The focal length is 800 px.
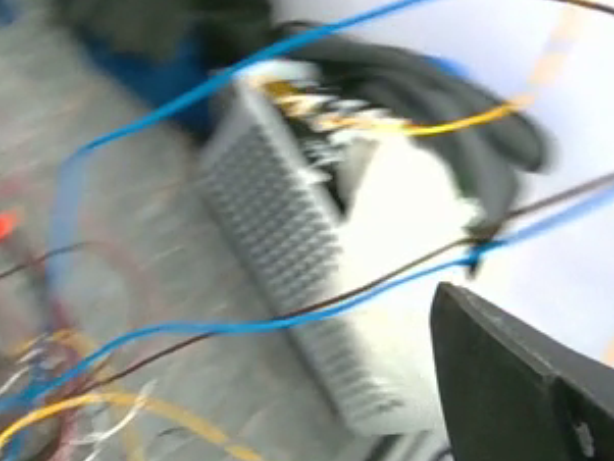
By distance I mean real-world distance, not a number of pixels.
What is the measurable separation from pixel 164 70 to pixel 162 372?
0.29 meters

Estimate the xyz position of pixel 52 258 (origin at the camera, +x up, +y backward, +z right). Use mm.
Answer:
(-18, -504, -165)

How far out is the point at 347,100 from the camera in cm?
71.7

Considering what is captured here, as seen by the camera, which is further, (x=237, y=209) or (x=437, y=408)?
(x=237, y=209)

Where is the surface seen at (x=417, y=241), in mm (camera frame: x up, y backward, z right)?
(-9, -671, 88)

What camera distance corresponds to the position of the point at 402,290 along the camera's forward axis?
65.7 centimetres

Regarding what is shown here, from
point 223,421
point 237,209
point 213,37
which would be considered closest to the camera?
point 223,421

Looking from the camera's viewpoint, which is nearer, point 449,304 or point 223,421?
point 449,304

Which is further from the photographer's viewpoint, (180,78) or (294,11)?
(294,11)

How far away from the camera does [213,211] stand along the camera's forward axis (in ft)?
2.28

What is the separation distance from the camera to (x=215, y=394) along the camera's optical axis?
22.27 inches

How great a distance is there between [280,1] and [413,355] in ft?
1.41

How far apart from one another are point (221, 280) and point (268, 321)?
5.7 centimetres

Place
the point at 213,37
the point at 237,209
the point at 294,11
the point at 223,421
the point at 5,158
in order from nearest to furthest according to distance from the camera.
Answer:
1. the point at 5,158
2. the point at 223,421
3. the point at 237,209
4. the point at 213,37
5. the point at 294,11

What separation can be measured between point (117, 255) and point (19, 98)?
13.6 centimetres

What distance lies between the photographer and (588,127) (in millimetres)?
776

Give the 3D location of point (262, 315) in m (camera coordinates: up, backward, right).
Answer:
(-0.070, -0.671, -0.039)

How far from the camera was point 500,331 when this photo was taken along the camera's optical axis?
122 mm

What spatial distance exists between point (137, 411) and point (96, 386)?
0.03 meters

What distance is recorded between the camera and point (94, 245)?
54.5cm

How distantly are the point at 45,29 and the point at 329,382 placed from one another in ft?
1.24

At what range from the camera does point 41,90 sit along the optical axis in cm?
59.0

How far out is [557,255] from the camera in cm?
80.5
